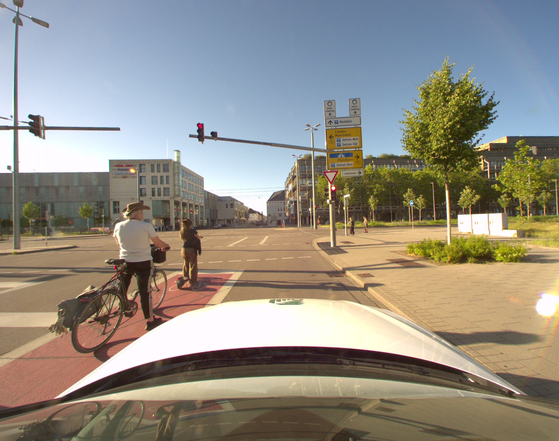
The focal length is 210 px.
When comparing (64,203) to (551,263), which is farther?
(64,203)

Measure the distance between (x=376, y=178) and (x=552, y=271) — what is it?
5796 centimetres

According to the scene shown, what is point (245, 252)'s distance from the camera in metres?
9.99

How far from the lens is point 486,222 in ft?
46.7

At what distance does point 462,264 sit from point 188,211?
76.4 metres

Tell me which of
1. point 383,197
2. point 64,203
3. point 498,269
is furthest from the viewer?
point 64,203

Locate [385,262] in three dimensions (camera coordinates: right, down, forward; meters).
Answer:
(3.29, 1.37, 6.77)

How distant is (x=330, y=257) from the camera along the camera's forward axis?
27.2ft

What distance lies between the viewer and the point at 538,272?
466cm

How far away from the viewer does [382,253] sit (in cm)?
817

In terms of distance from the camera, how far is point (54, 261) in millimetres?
8347

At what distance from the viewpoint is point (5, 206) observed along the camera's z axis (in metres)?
58.1

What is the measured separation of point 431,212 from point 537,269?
78990mm

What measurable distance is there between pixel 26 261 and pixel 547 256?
18506 millimetres

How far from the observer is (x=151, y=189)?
6119cm

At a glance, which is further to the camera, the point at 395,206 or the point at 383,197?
the point at 395,206

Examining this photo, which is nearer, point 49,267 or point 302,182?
point 49,267

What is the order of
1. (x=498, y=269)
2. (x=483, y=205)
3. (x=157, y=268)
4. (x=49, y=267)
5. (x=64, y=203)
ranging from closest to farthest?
(x=157, y=268) → (x=498, y=269) → (x=49, y=267) → (x=64, y=203) → (x=483, y=205)

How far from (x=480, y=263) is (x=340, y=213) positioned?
62193mm

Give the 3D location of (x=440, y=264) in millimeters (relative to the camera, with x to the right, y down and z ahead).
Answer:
(4545, 1293, 6035)

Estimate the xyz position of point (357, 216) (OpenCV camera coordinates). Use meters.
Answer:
(26.05, -1.01, 73.98)

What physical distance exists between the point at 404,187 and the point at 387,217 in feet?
62.8

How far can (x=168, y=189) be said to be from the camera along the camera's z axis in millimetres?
61636
